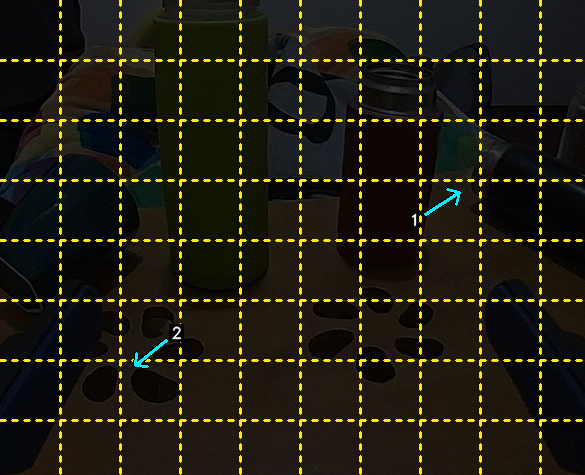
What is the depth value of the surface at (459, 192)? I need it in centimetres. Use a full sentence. Looking through the camera, the surface at (459, 192) is about 40.6 cm away.
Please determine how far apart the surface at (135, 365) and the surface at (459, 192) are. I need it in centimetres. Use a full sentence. The vector from the surface at (135, 365) to the surface at (459, 192) has a length of 31.4 cm.
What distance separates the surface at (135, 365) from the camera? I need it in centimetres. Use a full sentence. The photo places the surface at (135, 365) at a depth of 23.1 cm.
